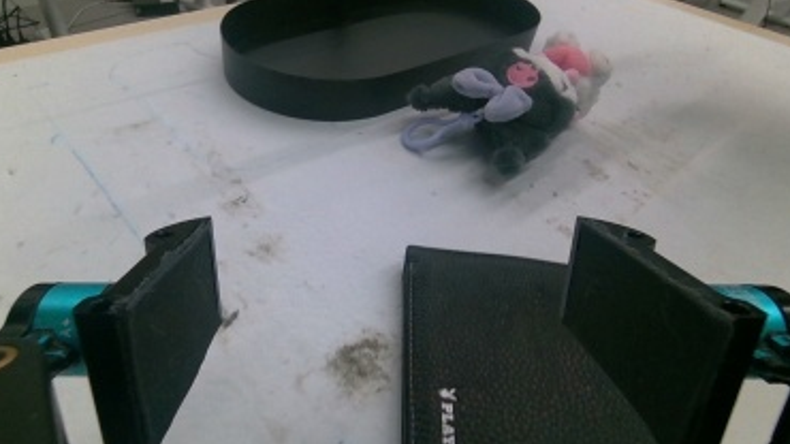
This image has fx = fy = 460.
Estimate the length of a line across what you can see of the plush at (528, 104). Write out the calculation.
Physical size ≈ 14.3 cm
Opposite edges: (412, 150), (609, 73)
Size in pixels = √((609 − 412)² + (150 − 73)²) = 212 px
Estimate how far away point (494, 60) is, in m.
0.290
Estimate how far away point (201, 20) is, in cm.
41.3
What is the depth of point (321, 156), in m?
0.282
